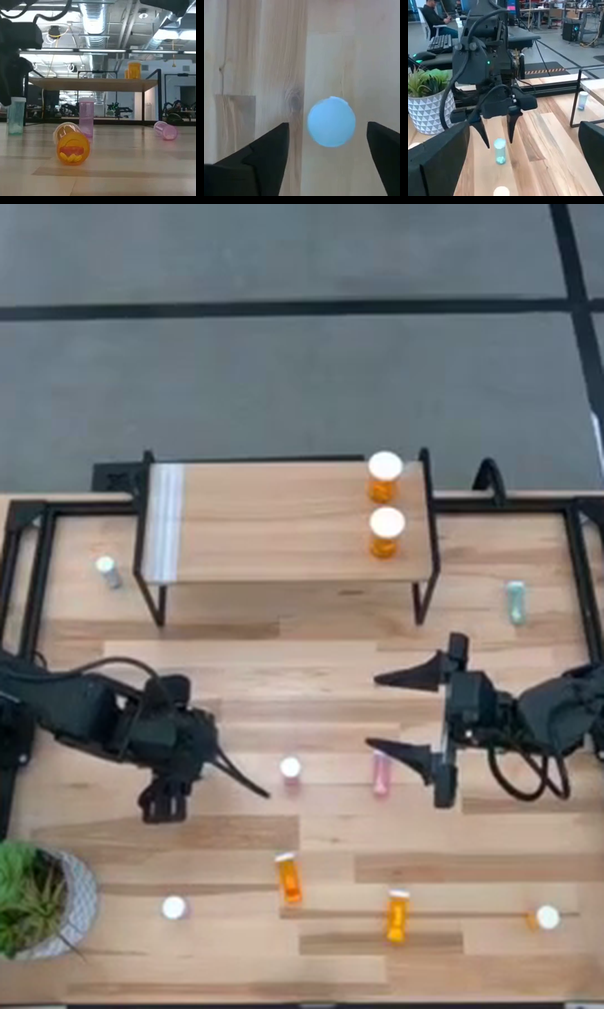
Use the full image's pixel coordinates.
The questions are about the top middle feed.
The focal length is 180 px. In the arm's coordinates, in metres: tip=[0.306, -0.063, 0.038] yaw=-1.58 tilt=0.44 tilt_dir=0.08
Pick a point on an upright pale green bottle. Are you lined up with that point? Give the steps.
Upright pale green bottle: at (331, 122)
Where the gripper would land: (328, 130)
Gap right in the picture ≈ 0.001 m
Gap up in the picture ≈ 0.006 m
Picture right, in the arm's axes = (cos(yaw), sin(yaw)) = (cos(-1.58), sin(-1.58)) = (-0.009, -1.000)
Picture up, in the arm's axes = (-sin(yaw), cos(yaw)) = (1.000, -0.009)
Move = gap right × picture right + gap up × picture up = 0.001 × (-0.009, -1.000) + 0.006 × (1.000, -0.009) = (0.006, -0.001) m
Goal = tip + move = (0.306, -0.063) + (0.006, -0.001) = (0.312, -0.064) m
Length of the move = √(0.006² + (-0.001)²) = 0.006 m
Lined up (within 0.02 m)? 0.006 < 0.02, so yes
